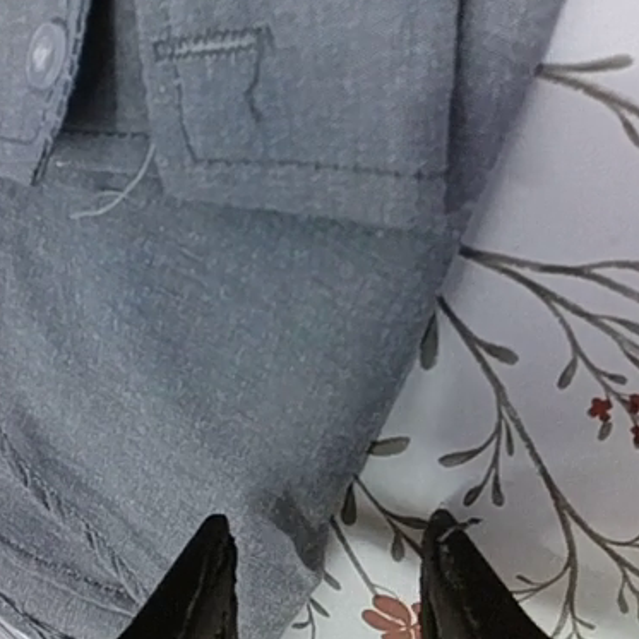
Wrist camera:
From which side should air be blown at the button near (x=48, y=40) to move it away from the photo's middle, right or left? Right.
To blur out the part of the grey cloth near (x=148, y=122) for privacy, which half of the image can stay sharp, right or left? Right.
